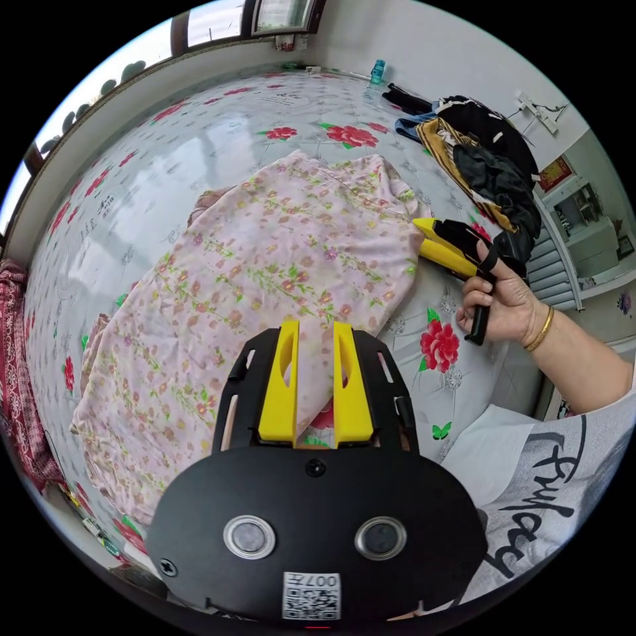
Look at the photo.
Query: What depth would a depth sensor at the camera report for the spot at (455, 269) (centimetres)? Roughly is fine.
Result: ~25 cm
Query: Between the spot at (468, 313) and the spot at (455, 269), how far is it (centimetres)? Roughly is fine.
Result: ~8 cm
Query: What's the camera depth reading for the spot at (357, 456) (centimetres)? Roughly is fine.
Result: ~5 cm
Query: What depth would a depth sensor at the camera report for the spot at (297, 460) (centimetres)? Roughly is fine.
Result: ~5 cm
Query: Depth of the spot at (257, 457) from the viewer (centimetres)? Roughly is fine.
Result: ~5 cm
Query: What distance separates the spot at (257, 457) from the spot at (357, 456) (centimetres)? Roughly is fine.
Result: ~3 cm
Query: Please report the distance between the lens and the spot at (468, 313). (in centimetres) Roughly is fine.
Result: ~24 cm
